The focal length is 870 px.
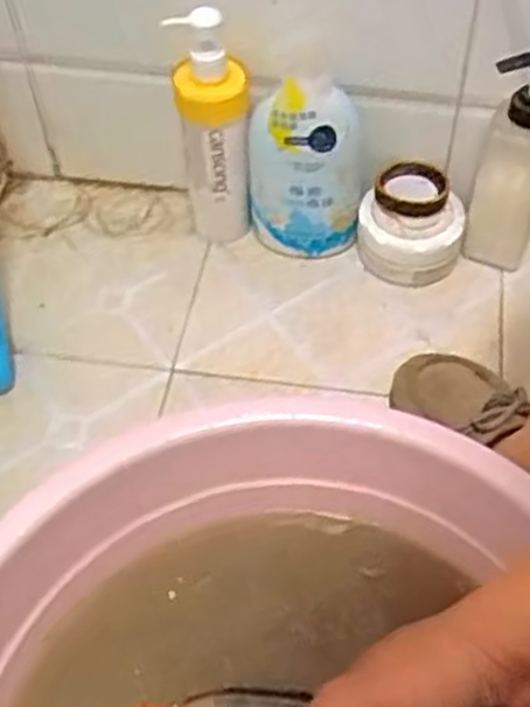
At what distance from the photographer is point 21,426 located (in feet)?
2.621

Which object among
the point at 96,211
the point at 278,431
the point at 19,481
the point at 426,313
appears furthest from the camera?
the point at 96,211

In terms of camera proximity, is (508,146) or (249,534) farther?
(508,146)

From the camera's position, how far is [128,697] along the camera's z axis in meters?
0.564

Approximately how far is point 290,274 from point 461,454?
0.415 meters

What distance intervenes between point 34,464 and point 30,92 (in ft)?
1.338

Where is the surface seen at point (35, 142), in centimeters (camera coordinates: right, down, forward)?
(-25.6, -23.7, 98.9)

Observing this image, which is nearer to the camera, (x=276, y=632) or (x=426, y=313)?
(x=276, y=632)

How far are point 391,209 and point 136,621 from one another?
1.586ft

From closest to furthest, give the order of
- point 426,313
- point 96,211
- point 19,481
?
point 19,481 → point 426,313 → point 96,211

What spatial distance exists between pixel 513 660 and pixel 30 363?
57.8 cm

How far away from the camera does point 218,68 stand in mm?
816

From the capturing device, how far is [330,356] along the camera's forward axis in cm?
84.2

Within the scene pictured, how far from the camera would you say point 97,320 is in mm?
882

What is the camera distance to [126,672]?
1.853 ft

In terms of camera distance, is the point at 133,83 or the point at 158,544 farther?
the point at 133,83

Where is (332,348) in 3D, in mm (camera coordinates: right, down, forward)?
(66, -5, 848)

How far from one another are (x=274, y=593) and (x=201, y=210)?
0.451 meters

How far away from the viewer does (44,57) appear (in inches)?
35.23

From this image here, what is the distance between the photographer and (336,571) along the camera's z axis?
0.607m

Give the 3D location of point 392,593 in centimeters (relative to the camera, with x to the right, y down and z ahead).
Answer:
(8.9, 16.6, 60.6)

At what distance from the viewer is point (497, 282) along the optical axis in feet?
2.895

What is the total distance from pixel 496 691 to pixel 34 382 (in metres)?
0.557
